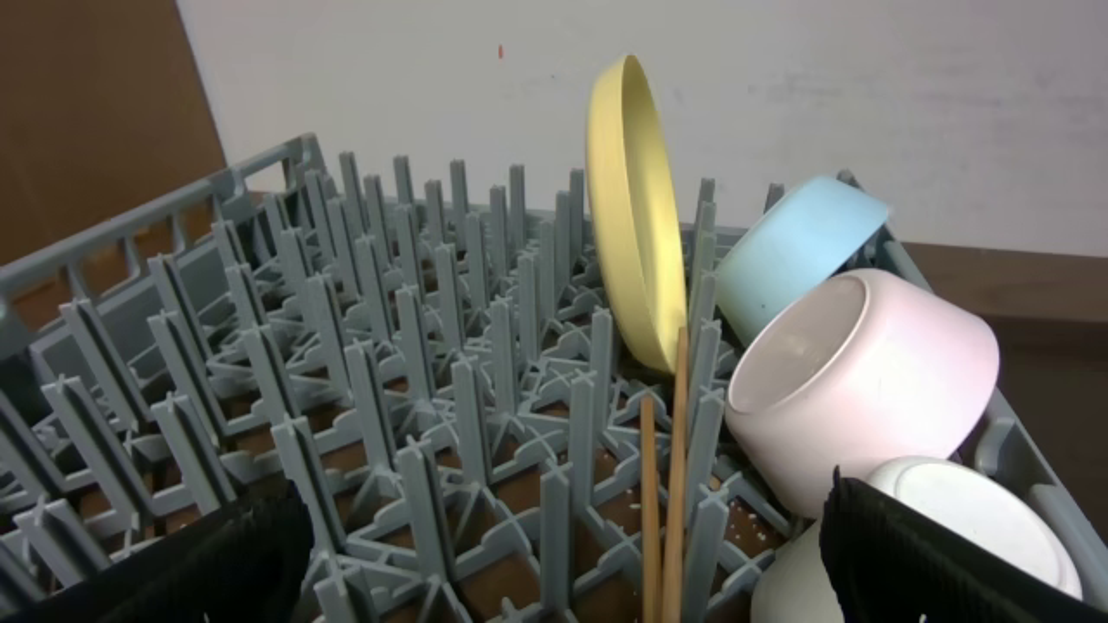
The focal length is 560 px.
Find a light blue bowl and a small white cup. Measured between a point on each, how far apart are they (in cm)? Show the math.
Light blue bowl: pixel (824, 217), depth ≈ 30.5 cm
Small white cup: pixel (863, 379), depth ≈ 20.8 cm
Difference in the image plane ≈ 8.3 cm
Depth difference = 30.5 - 20.8 = 9.7 cm
Total distance = sqrt(difference in the image plane^2 + depth difference^2) = sqrt(8.3^2 + 9.7^2) = 12.8 cm
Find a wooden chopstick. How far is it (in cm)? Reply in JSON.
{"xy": [648, 431], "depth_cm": 28.9}
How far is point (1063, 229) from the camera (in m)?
0.534
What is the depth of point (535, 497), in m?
0.289
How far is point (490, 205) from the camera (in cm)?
44.8
